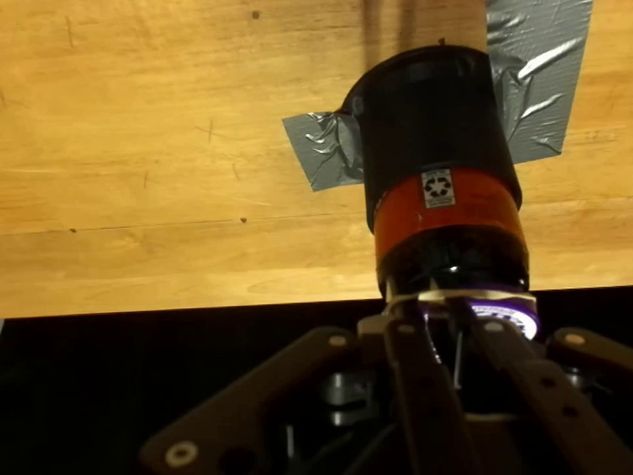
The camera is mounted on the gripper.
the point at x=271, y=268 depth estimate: 443 mm
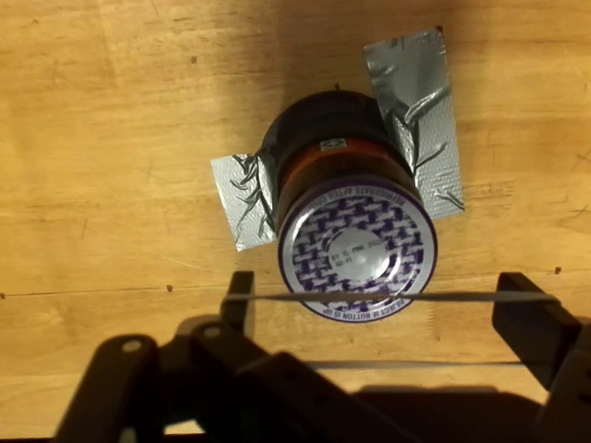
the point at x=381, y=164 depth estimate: 193 mm
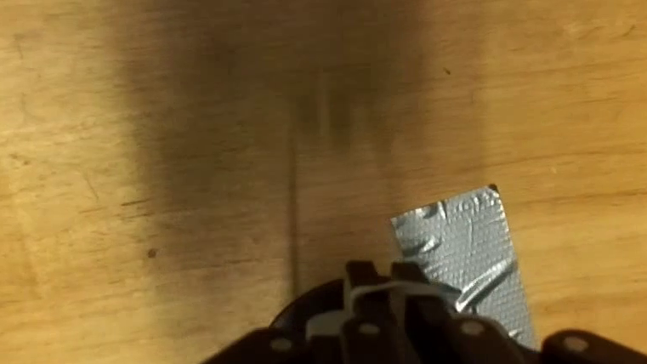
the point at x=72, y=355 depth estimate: 275 mm
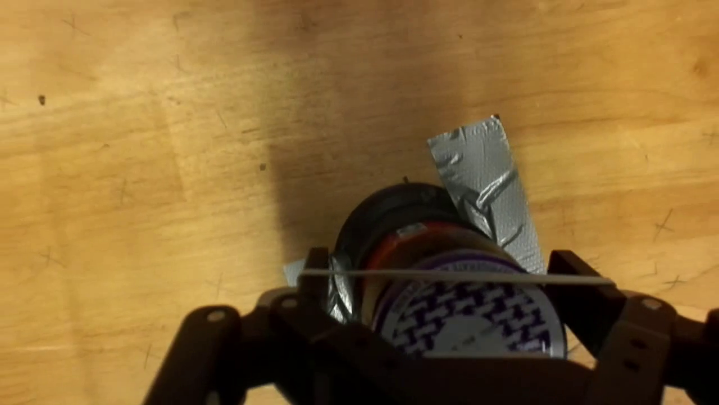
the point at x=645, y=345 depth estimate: 90 mm
